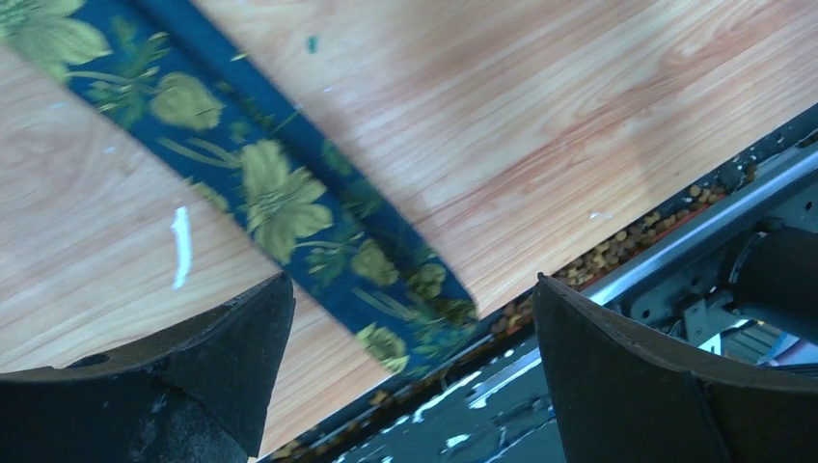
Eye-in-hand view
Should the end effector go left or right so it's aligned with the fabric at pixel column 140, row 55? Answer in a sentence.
I'm going with left.
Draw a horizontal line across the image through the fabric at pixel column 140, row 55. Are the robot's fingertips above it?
No.
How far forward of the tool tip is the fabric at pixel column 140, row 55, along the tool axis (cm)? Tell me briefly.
About 4.5 centimetres.
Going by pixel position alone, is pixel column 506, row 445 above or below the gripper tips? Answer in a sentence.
Pixel column 506, row 445 appears below the gripper tips in the photo.
